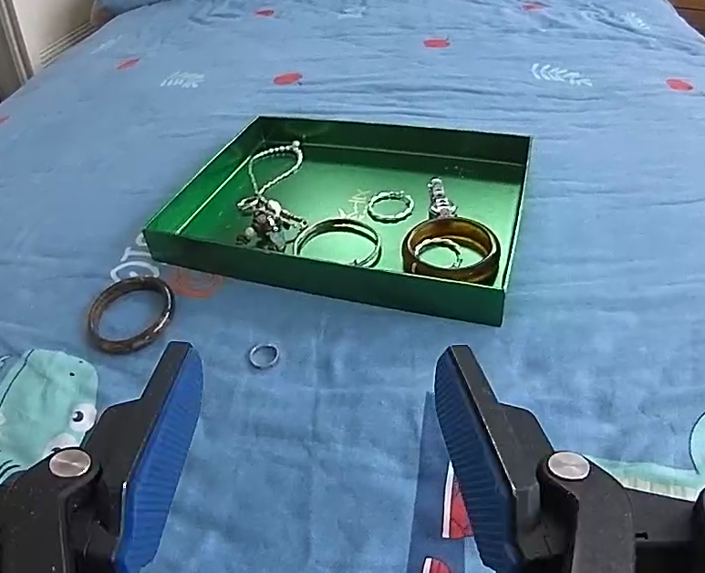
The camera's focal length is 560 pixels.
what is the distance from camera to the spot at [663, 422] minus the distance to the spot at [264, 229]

-0.170 m

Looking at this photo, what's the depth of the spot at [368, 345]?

0.384 m

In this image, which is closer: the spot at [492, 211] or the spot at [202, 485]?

the spot at [202, 485]

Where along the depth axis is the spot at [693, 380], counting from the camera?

0.323 m

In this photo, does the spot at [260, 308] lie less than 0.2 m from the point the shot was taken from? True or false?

false

